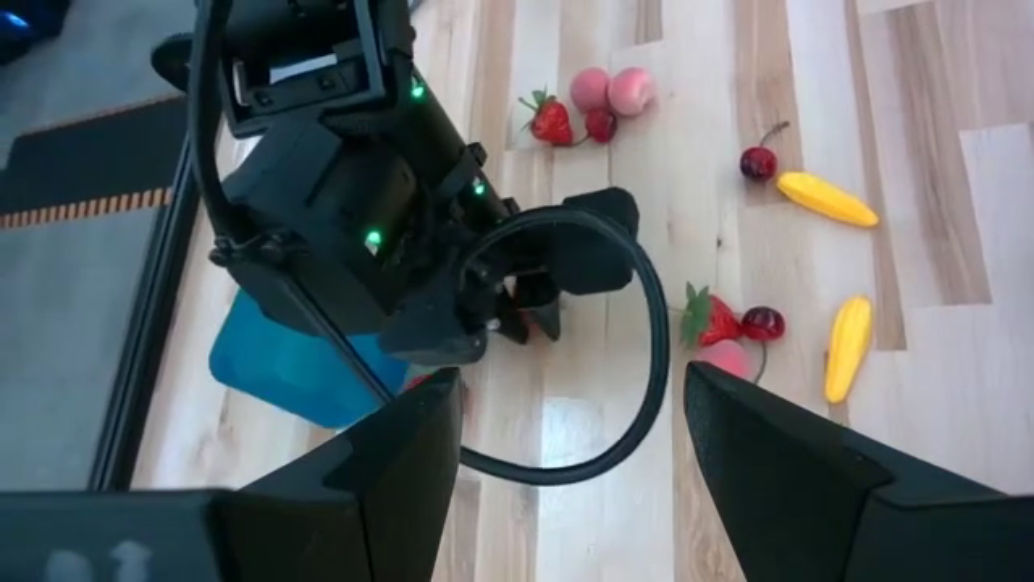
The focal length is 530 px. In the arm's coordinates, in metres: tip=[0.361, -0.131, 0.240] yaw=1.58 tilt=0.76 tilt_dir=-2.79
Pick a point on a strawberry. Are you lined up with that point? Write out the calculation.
Strawberry: at (708, 322)
Going straight down, the gripper lands at: (661, 458)
Gap right in the image ~ 0.037 m
Gap up in the image ~ 0.076 m
Image right, in the arm's axes = (cos(yaw), sin(yaw)) = (cos(1.58), sin(1.58)) = (-0.009, 1.000)
Image up, in the arm's axes = (-sin(yaw), cos(yaw)) = (-1.000, -0.009)
Move = gap right * image right + gap up * image up = 0.037 * (-0.009, 1.000) + 0.076 * (-1.000, -0.009) = (-0.076, 0.036) m
New position = tip + move = (0.361, -0.131) + (-0.076, 0.036) = (0.285, -0.095) m
Length of the move = sqrt((-0.076)**2 + 0.036**2) = 0.084 m
Lined up (within 0.02 m)? 0.084 >= 0.02, so no
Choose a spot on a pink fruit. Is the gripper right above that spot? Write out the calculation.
Pink fruit: at (634, 88)
Going straight down, the gripper lands at: (661, 458)
Gap right in the image ~ 0.007 m (as if seen from straight overhead; perspective puts the point's pixel left of the landing spot)
Gap up in the image ~ 0.258 m
Image right, in the arm's axes = (cos(yaw), sin(yaw)) = (cos(1.58), sin(1.58)) = (-0.009, 1.000)
Image up, in the arm's axes = (-sin(yaw), cos(yaw)) = (-1.000, -0.009)
Move = gap right * image right + gap up * image up = 0.007 * (-0.009, 1.000) + 0.258 * (-1.000, -0.009) = (-0.258, 0.005) m
New position = tip + move = (0.361, -0.131) + (-0.258, 0.005) = (0.103, -0.126) m
Length of the move = sqrt((-0.258)**2 + 0.005**2) = 0.258 m
Lined up (within 0.02 m)? 0.258 >= 0.02, so no
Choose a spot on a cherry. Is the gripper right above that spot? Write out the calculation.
Cherry: at (763, 322)
Going straight down, the gripper lands at: (661, 458)
Gap right in the image ~ 0.069 m
Gap up in the image ~ 0.075 m
Image right, in the arm's axes = (cos(yaw), sin(yaw)) = (cos(1.58), sin(1.58)) = (-0.009, 1.000)
Image up, in the arm's axes = (-sin(yaw), cos(yaw)) = (-1.000, -0.009)
Move = gap right * image right + gap up * image up = 0.069 * (-0.009, 1.000) + 0.075 * (-1.000, -0.009) = (-0.076, 0.068) m
New position = tip + move = (0.361, -0.131) + (-0.076, 0.068) = (0.285, -0.063) m
Length of the move = sqrt((-0.076)**2 + 0.068**2) = 0.102 m
Lined up (within 0.02 m)? 0.102 >= 0.02, so no
